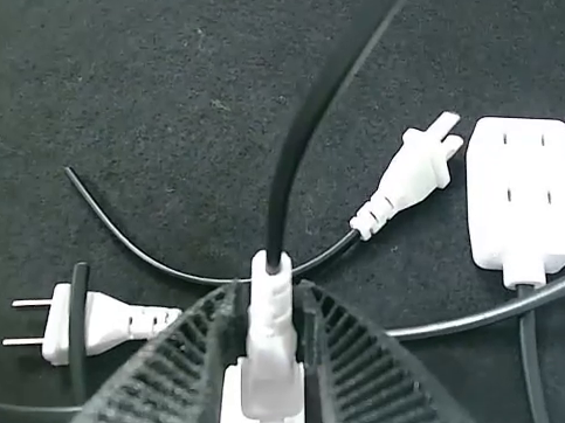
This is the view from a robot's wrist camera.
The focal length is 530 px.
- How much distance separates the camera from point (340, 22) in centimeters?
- 23.8 centimeters
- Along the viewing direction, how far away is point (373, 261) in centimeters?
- 17.4 centimeters
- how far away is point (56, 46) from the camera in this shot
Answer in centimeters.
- 25.1 centimeters
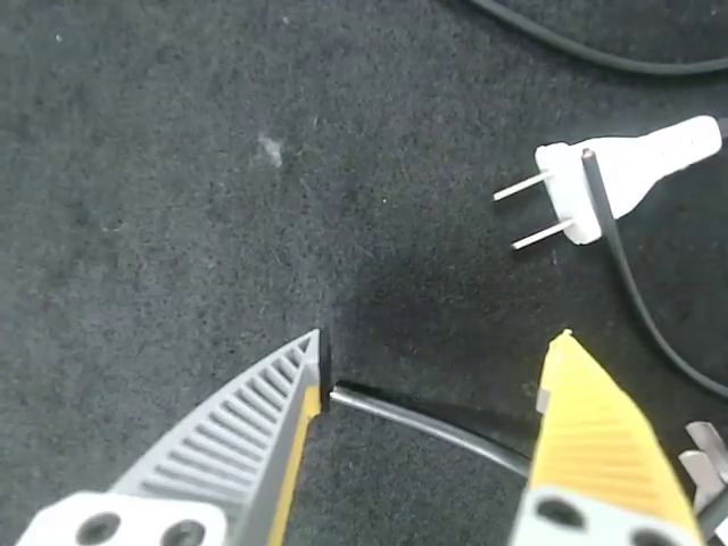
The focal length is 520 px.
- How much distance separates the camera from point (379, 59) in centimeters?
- 12.4 centimeters
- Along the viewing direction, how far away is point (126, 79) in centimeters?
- 12.7 centimeters
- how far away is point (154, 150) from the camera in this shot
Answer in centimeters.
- 13.0 centimeters
